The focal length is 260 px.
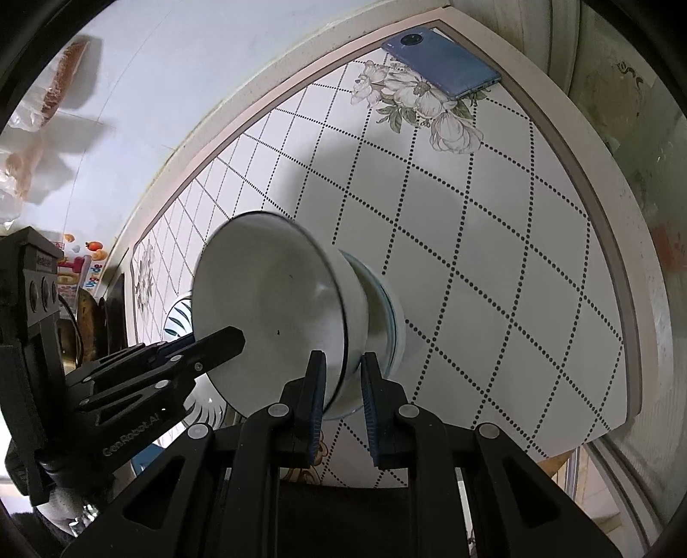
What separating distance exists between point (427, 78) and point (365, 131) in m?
0.100

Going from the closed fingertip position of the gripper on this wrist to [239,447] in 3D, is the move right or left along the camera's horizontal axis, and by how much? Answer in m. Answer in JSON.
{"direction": "left", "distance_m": 0.029}

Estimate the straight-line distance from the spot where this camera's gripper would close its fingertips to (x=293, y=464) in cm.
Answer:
6.8

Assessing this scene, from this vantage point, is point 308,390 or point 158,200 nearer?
point 308,390

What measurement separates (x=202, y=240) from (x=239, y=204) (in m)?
0.095

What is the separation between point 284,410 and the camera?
7.6 cm

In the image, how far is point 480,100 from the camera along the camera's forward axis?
18.5 centimetres

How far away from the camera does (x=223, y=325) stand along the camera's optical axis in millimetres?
162

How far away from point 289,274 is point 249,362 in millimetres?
64

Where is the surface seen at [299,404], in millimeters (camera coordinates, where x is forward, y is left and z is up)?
(81, 14, -38)

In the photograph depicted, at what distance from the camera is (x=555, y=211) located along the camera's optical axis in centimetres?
15.5

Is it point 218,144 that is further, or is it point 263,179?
point 218,144

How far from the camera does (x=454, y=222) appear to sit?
197 mm

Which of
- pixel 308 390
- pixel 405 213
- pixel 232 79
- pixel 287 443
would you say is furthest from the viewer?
pixel 232 79

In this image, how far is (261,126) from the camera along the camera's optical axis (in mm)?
327

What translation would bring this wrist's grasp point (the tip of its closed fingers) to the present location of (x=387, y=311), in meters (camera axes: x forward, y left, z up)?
(0.026, -0.026, 0.024)

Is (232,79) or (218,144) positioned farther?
(218,144)

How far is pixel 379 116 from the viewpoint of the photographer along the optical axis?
236 millimetres

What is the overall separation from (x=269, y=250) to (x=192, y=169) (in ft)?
1.369

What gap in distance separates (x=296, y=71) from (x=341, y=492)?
0.565m

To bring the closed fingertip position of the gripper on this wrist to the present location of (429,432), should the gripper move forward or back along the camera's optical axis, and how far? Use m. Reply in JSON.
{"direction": "back", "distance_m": 0.064}

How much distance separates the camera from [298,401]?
0.274ft

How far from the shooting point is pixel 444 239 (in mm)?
201

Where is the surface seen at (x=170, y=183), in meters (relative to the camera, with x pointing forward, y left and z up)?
(0.448, 0.366, 0.227)

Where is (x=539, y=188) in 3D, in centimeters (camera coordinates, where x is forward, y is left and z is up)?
(16.2, -16.3, 8.4)

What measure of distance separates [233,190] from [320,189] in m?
0.156

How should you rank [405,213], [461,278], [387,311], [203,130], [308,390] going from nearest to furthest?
1. [308,390]
2. [387,311]
3. [461,278]
4. [405,213]
5. [203,130]
